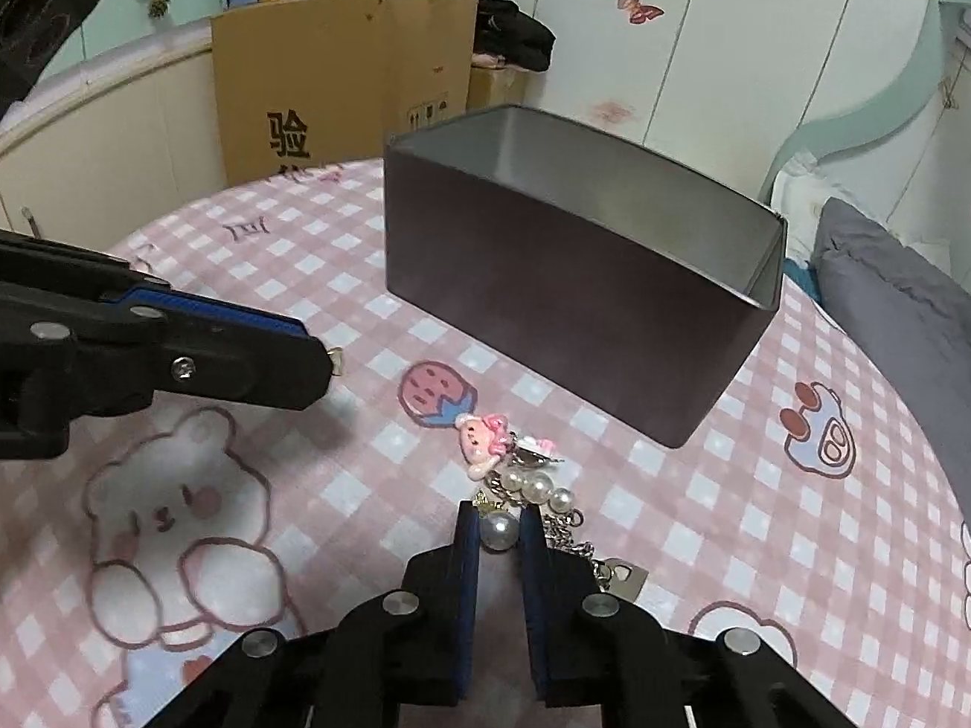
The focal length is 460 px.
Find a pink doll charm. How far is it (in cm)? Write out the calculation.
Pixel: (486, 439)
Endpoints: (461, 449), (511, 437)
Span in pixels = sqrt((511 - 461)^2 + (449 - 437)^2) = 51 px
True span: about 1.6 cm
Depth = focal length * true span / span in pixels = 460 * 1.6 / 51 = 14.4 cm
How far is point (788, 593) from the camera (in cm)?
12.5
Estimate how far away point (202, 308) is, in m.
0.093
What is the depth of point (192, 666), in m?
0.089
